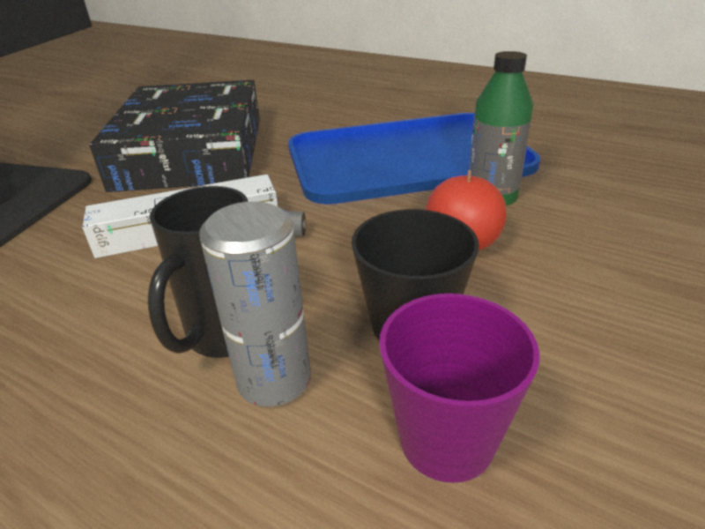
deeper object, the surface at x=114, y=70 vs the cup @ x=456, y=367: The surface at x=114, y=70.
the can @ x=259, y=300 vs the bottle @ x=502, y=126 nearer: The can.
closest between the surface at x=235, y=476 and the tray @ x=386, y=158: The surface at x=235, y=476.
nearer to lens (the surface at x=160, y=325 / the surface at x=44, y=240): The surface at x=160, y=325.
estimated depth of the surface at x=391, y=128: 74.6 centimetres.
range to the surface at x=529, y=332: 28.3 centimetres.
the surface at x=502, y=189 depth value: 55.0 centimetres.
